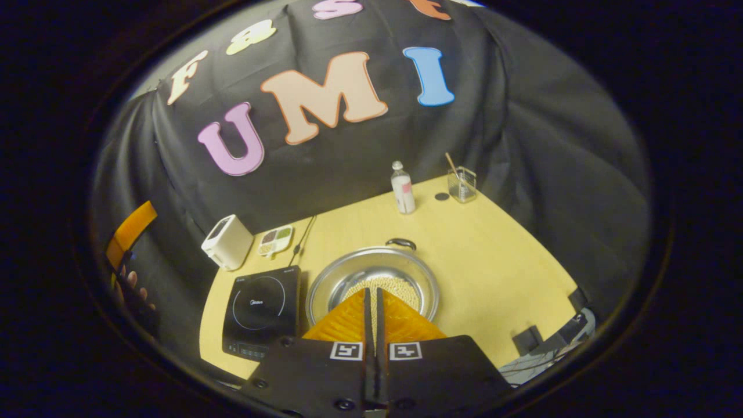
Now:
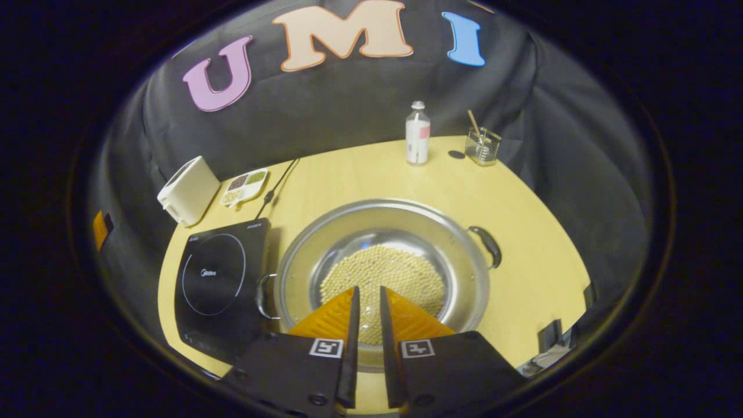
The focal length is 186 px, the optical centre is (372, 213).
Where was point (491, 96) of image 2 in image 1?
[467, 130]
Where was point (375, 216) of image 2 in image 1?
[371, 259]
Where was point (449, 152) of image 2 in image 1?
[435, 195]
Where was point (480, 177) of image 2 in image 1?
[462, 214]
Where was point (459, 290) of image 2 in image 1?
[430, 307]
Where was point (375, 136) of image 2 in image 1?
[374, 189]
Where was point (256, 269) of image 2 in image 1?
[292, 300]
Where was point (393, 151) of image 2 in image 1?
[388, 203]
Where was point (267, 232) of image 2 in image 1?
[298, 275]
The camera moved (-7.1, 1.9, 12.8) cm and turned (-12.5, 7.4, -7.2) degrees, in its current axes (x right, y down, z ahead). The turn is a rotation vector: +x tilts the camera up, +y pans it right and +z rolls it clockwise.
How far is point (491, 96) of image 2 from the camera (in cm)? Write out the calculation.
Match in image 1: (467, 130)
Lens distortion: too large to triangulate
Estimated depth ≈ 43.8 cm
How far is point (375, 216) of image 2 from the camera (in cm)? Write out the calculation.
Match in image 1: (371, 259)
Lens distortion: too large to triangulate
Estimated depth ≈ 28.4 cm
